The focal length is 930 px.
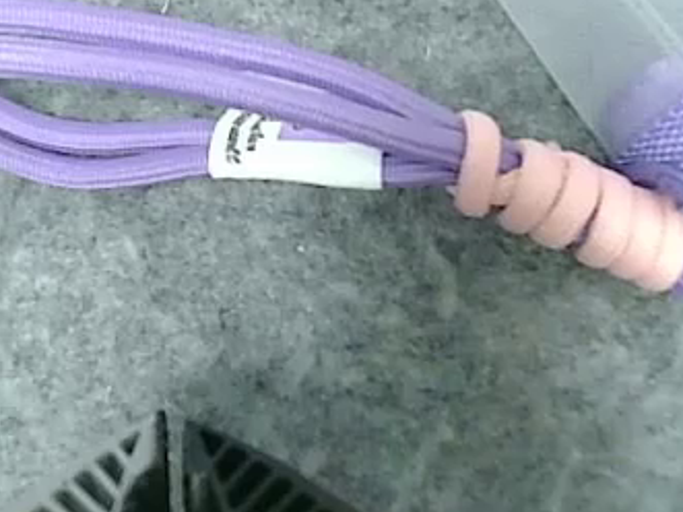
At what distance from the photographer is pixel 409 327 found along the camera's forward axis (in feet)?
0.528

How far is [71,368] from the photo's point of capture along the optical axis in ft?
0.503

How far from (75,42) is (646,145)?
9.5 centimetres

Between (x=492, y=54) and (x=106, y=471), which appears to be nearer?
(x=106, y=471)

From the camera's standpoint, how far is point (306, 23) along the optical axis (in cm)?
17.7

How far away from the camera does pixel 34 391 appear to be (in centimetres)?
15.2

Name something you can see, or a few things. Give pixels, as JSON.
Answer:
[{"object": "cord", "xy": [145, 65]}]

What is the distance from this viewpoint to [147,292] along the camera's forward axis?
0.159 m

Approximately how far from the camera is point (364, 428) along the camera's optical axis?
155 mm

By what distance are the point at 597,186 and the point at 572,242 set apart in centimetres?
1.1

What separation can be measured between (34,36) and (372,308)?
0.232 ft

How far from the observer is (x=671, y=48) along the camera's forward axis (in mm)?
180

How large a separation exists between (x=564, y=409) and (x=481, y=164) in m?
0.044

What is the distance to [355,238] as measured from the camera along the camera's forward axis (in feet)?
0.542

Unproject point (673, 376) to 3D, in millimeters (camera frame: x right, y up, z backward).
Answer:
(55, -20, -162)

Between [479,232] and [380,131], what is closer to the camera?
[380,131]

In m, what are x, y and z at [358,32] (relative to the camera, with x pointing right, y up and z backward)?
(0.003, 0.042, -0.177)

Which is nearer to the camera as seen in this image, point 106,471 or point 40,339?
point 106,471
